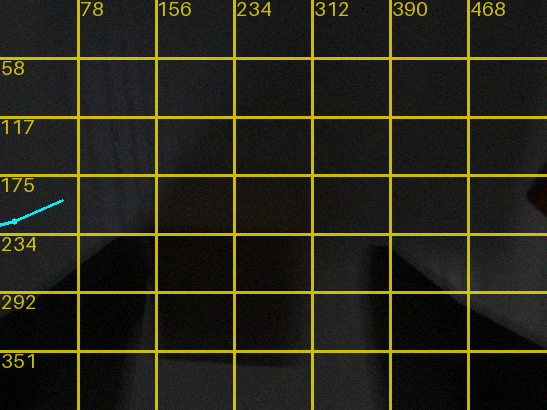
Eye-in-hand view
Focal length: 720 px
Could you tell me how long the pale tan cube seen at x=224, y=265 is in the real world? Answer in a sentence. I'd say 0.040m.
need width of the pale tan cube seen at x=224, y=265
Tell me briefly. 0.029m, roughly.
